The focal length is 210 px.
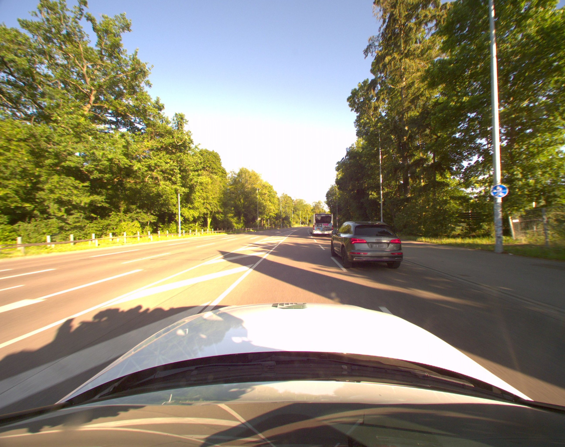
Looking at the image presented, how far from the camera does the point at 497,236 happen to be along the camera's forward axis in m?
13.7

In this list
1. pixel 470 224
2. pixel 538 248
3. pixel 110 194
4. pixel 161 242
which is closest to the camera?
pixel 538 248

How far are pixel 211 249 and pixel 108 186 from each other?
18080 millimetres

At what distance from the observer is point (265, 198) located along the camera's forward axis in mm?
67418

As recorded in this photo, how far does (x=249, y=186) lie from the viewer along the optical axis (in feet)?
190

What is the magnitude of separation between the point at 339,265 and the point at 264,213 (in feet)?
193

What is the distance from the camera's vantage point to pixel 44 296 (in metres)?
4.67

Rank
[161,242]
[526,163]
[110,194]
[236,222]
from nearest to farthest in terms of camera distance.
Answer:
[526,163] < [161,242] < [110,194] < [236,222]

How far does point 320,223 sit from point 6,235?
26520mm

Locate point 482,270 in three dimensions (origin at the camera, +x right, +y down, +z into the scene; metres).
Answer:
(6.29, 1.51, 6.78)

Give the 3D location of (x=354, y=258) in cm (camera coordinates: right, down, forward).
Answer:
(205, 107, 636)

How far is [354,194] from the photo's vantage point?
32.5 m

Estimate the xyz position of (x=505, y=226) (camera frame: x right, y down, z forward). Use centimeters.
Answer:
(1536, 29, 1482)

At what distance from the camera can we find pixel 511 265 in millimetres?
7352

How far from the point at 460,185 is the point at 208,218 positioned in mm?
38775

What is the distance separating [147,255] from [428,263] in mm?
12865

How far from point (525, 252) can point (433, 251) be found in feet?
10.8

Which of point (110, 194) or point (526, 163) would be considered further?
point (110, 194)

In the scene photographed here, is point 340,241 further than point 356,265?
Yes

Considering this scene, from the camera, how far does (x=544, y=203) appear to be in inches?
484

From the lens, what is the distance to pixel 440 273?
21.5 feet

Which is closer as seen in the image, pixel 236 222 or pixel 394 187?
pixel 394 187

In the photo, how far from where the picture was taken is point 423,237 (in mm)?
19335
